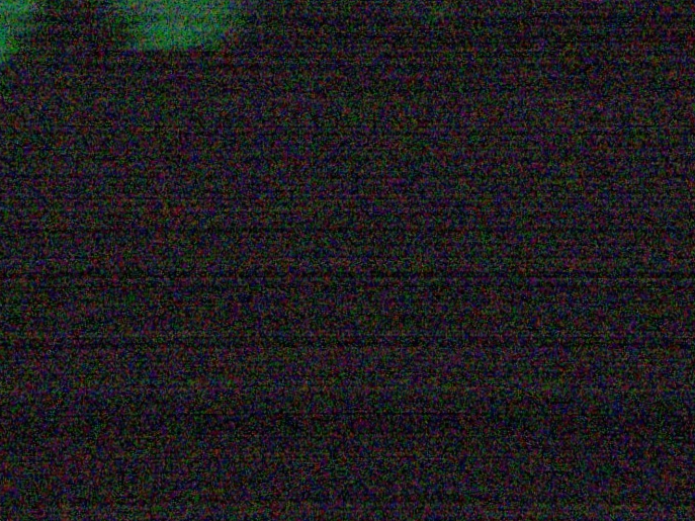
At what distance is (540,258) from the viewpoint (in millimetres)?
13732

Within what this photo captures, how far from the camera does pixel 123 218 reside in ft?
62.6

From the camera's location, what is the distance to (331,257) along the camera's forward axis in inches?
616

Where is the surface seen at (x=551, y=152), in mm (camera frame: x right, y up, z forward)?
(3337, 1699, 16059)

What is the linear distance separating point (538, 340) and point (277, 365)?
2868 millimetres

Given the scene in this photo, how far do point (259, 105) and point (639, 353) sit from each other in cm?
1541

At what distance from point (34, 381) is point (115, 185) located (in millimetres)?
12078

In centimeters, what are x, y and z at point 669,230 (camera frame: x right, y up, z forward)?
(433, 40, 1323)

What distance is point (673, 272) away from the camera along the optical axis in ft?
41.1

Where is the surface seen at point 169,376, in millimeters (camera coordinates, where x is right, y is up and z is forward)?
(-1559, -977, 8854)

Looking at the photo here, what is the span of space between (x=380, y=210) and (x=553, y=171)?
9.07 feet

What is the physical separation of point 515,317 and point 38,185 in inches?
491

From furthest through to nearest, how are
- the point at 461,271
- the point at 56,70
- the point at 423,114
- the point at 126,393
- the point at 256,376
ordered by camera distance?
the point at 56,70, the point at 423,114, the point at 461,271, the point at 256,376, the point at 126,393

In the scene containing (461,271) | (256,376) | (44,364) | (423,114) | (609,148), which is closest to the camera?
(256,376)

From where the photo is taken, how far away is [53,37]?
27.5 meters

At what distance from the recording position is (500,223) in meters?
14.7

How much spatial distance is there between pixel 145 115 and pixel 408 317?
11.7 meters

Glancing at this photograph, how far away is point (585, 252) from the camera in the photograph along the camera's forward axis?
529 inches

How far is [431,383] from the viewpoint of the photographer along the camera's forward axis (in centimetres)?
841

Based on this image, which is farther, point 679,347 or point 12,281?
point 12,281

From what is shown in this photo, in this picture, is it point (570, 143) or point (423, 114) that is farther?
point (423, 114)

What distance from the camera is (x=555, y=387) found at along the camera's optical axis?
8432mm

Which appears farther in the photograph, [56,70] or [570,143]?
[56,70]
